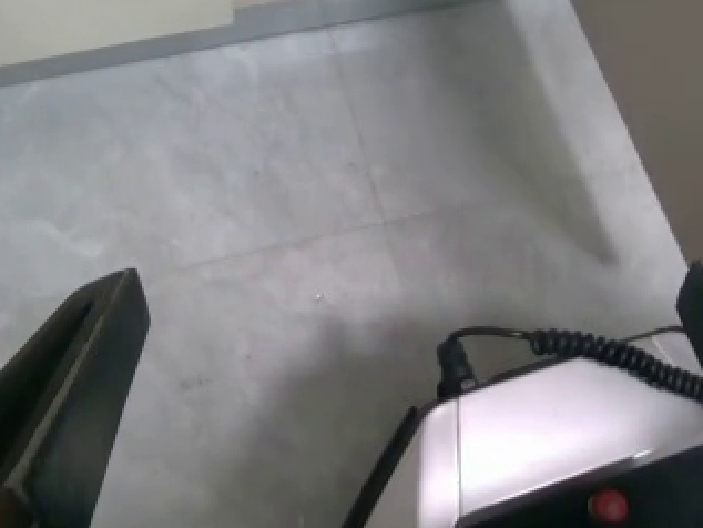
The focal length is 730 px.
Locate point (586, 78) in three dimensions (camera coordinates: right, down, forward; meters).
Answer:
(0.312, -0.244, 0.973)

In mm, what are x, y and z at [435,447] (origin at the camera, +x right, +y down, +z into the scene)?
(65, 141, 548)

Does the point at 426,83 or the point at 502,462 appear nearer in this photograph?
the point at 502,462

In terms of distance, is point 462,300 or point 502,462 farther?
point 462,300

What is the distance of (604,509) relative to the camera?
1.770 ft

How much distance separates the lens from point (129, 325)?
0.576ft

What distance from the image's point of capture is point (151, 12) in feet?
2.468

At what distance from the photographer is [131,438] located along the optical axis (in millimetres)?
766

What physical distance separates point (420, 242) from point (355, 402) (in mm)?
208

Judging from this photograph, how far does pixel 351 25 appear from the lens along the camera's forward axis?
0.961 m

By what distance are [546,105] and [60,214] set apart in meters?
0.615

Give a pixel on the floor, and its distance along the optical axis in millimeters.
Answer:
(211, 202), 866 millimeters

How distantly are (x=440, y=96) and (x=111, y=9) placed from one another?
408mm

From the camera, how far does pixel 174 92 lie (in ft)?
2.962

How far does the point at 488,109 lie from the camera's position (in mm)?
943

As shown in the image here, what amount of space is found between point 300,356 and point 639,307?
416 mm

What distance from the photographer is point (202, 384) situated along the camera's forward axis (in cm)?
79.8

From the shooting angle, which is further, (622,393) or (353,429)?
(353,429)
